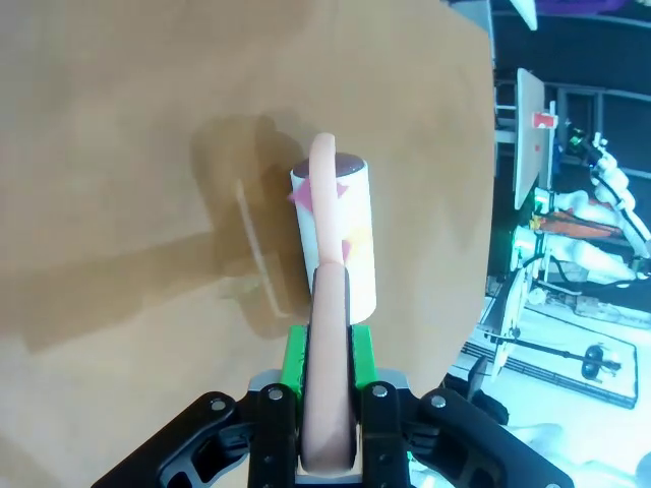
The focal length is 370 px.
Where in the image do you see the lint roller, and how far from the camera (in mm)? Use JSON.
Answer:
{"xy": [341, 239], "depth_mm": 185}

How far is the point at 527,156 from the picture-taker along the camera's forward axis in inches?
57.25

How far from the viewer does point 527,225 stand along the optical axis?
1.69m

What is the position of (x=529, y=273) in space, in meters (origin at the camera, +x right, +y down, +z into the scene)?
(1.258, 0.146, 2.021)

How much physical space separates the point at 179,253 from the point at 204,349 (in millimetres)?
56

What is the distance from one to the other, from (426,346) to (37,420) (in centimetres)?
46.0

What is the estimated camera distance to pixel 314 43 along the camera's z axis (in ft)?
0.70

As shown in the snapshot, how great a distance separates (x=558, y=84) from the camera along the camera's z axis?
317.8cm

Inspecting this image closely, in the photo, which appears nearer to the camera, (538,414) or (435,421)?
(435,421)

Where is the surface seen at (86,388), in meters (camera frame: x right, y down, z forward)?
(-0.107, 0.062, 0.134)

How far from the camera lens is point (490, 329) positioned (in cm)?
167.0

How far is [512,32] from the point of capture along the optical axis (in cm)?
329.4

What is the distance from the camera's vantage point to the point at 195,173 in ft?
0.55

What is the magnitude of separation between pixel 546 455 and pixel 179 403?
2.341ft

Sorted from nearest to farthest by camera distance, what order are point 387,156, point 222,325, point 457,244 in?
1. point 222,325
2. point 387,156
3. point 457,244

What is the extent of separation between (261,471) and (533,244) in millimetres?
1731

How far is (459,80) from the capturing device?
0.44m

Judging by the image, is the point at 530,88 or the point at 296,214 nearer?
the point at 296,214
